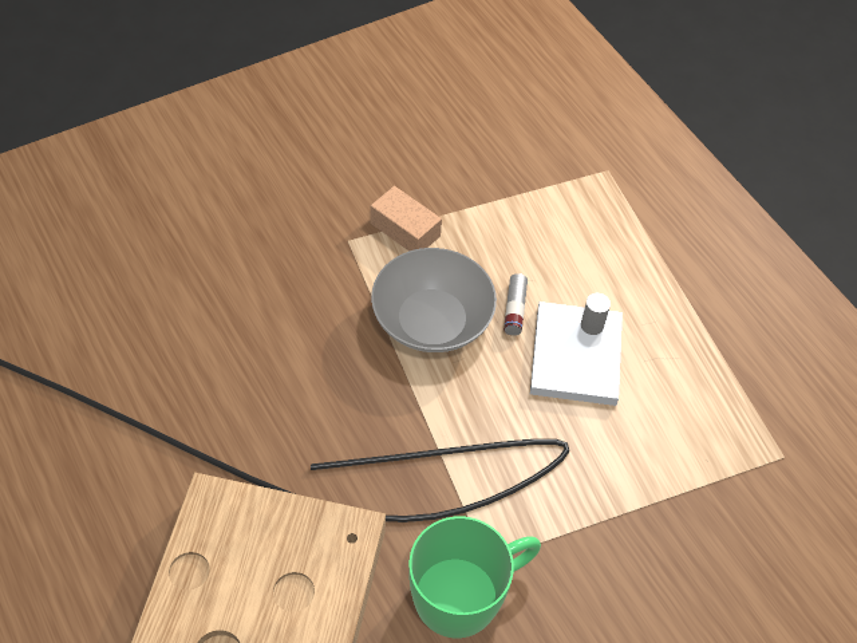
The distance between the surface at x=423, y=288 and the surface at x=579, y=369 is 0.179 m.
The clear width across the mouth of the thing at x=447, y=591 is 0.082 m.
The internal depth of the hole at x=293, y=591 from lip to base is 0.005 m.
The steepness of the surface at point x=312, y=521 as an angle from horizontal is 0 deg.
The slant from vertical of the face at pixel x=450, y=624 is 4 deg.
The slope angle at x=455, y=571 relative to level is 0 deg.
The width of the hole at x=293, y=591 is 0.035 m.
